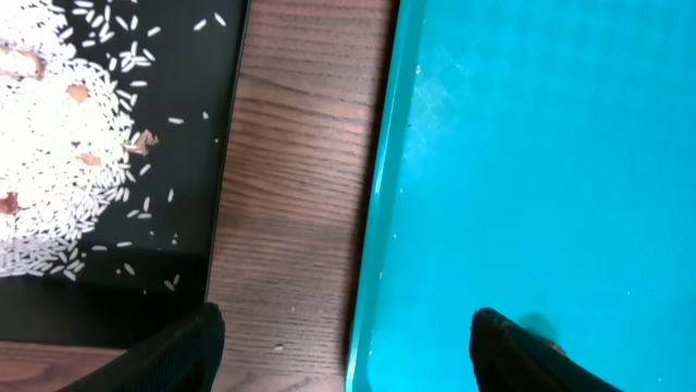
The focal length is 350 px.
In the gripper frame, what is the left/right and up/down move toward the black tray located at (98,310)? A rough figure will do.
12 centimeters to the left, 5 centimeters down
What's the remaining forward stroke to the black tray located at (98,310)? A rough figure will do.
6 centimeters
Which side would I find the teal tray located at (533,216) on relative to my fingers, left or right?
right
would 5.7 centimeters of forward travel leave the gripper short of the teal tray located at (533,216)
yes
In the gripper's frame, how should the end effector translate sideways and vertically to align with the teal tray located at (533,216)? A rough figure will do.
11 centimeters to the right, 3 centimeters down
